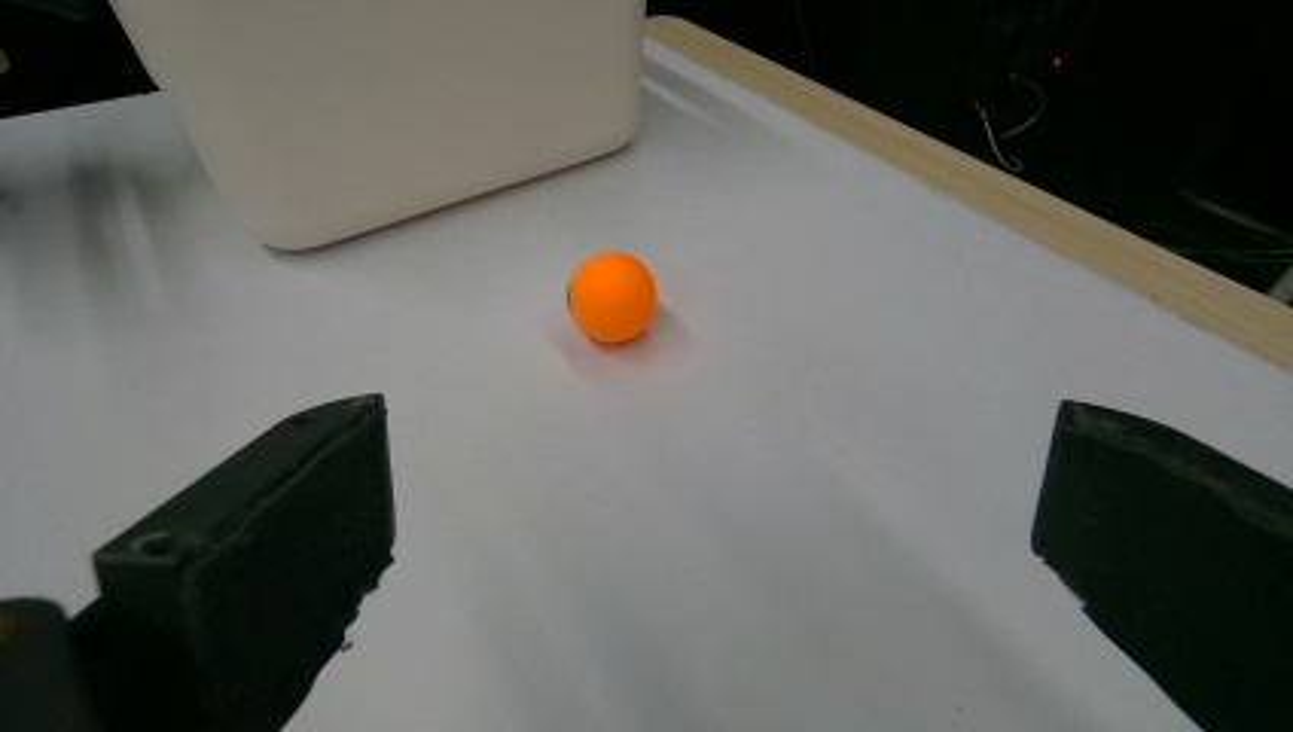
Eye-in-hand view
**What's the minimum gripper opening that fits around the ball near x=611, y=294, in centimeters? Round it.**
Probably around 4 cm.

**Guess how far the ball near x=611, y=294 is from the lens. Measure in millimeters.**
Roughly 280 mm.

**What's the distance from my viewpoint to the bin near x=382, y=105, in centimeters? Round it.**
Around 32 cm.

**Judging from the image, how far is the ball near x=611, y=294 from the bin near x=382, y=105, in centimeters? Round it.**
Approximately 15 cm.

